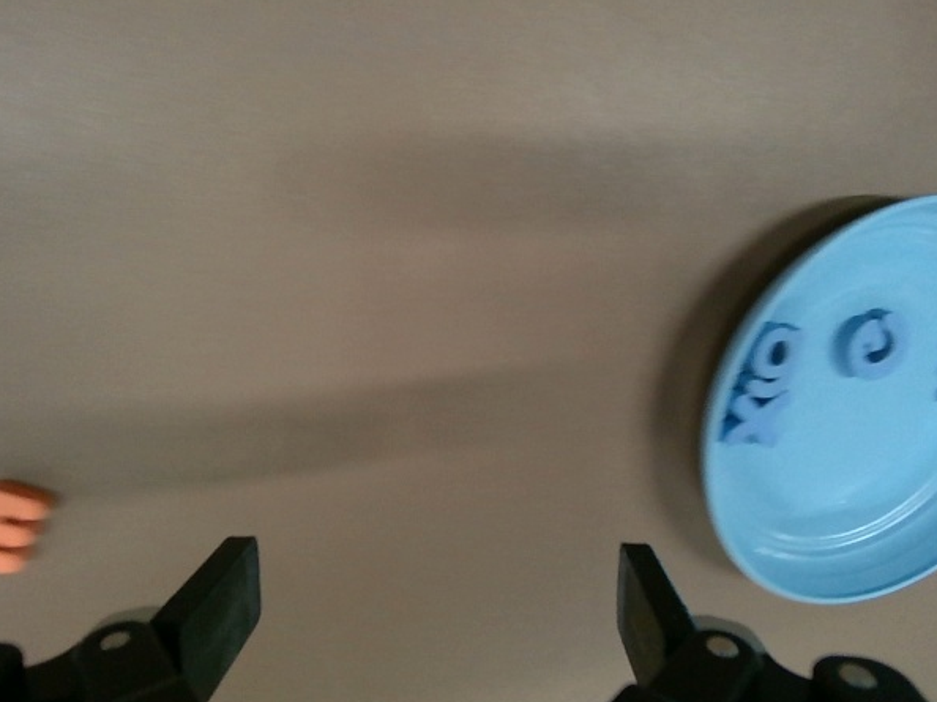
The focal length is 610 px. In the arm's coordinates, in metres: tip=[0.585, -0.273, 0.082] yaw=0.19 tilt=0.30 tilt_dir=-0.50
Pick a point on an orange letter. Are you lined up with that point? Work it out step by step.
Orange letter: pixel (5, 524)
Where the gripper would land: (401, 438)
Gap right in the picture ~ -0.141 m
Gap up in the picture ~ -0.014 m
Picture right, in the arm's axes = (cos(yaw), sin(yaw)) = (cos(0.19), sin(0.19)) = (0.982, 0.189)
Picture up, in the arm's axes = (-sin(yaw), cos(yaw)) = (-0.189, 0.982)
Move = gap right * picture right + gap up * picture up = -0.141 * (0.982, 0.189) + (-0.014) * (-0.189, 0.982) = (-0.136, -0.040) m
New position = tip + move = (0.585, -0.273) + (-0.136, -0.040) = (0.449, -0.313) m
Length of the move = sqrt((-0.136)**2 + (-0.040)**2) = 0.142 m
Lined up (within 0.02 m)? 0.142 >= 0.02, so no
